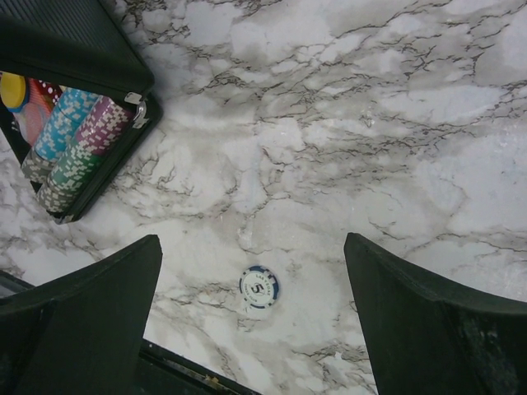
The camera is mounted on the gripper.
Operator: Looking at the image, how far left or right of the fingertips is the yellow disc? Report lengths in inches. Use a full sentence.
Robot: The off-center distance of the yellow disc from the gripper centerline is 11.7 inches left.
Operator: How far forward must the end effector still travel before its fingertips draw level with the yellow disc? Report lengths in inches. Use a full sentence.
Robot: Moving straight along its axis, the tool tip reaches the level of the yellow disc after 10.5 inches.
